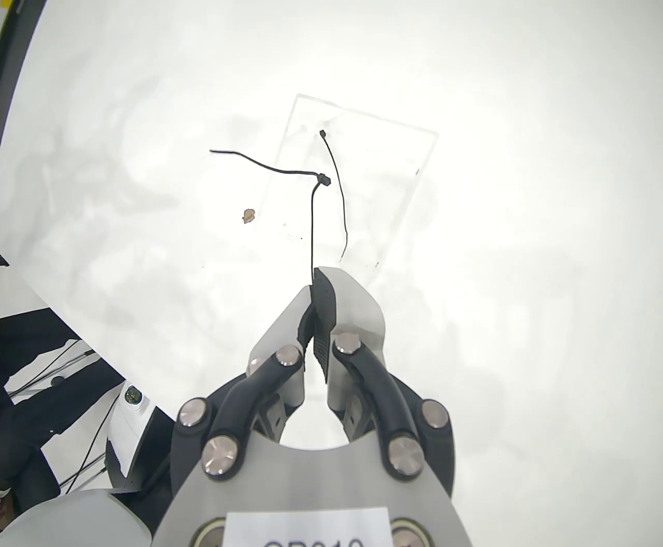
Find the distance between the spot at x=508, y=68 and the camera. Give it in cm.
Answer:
The camera is 16.7cm from the spot at x=508, y=68.
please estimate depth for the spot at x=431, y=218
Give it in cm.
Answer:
18.8cm or so.
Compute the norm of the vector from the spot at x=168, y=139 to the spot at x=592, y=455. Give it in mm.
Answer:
They're about 442mm apart.
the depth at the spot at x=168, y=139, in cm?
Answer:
Roughly 23.9cm from the viewpoint.
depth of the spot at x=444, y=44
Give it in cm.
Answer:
Close to 17.6cm.
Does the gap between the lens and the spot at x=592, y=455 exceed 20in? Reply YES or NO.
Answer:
NO
